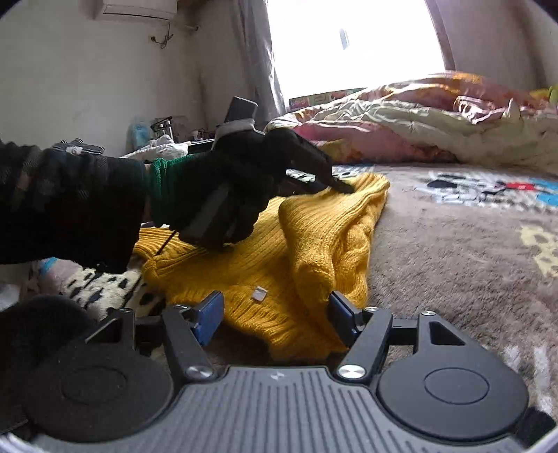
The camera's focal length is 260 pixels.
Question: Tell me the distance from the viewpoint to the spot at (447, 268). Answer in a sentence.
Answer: In camera coordinates, the spot at (447, 268) has a depth of 190 mm.

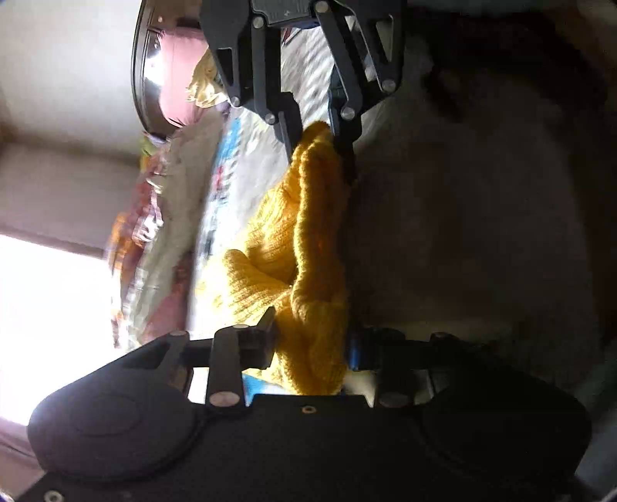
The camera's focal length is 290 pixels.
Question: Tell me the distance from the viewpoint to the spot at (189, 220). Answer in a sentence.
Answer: In camera coordinates, the spot at (189, 220) has a depth of 849 mm.

